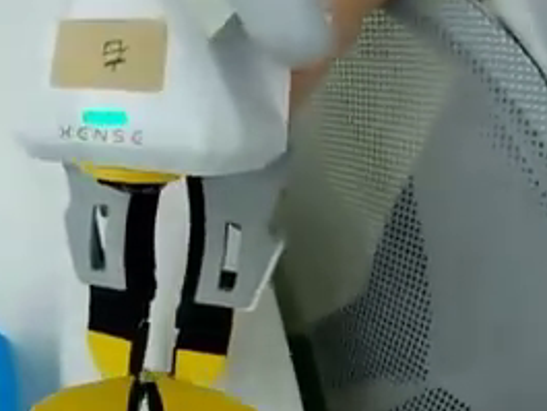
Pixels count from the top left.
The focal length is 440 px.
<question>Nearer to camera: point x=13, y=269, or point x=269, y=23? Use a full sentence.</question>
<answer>Comparing point x=13, y=269 and point x=269, y=23, the smaller distance from the camera belongs to point x=269, y=23.</answer>
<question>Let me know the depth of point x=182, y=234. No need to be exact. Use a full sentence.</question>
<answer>The distance between the lens and point x=182, y=234 is 27 centimetres.</answer>
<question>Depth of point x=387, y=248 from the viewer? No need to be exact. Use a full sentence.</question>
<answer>The distance from the camera to point x=387, y=248 comes out to 25 centimetres.</answer>
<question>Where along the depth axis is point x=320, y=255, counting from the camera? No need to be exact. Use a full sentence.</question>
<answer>Point x=320, y=255 is at a depth of 28 centimetres.</answer>
